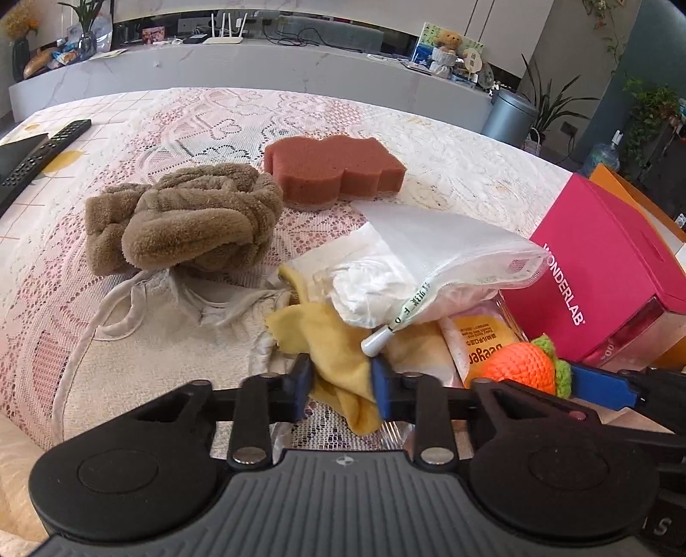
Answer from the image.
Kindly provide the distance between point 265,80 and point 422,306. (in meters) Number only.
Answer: 1.633
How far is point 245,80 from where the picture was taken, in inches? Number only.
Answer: 51.3
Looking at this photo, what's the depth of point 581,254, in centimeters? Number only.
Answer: 16.6
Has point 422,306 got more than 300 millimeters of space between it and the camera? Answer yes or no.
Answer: No.
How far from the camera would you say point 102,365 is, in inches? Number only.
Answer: 5.6
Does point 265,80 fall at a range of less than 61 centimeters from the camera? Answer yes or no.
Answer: No.
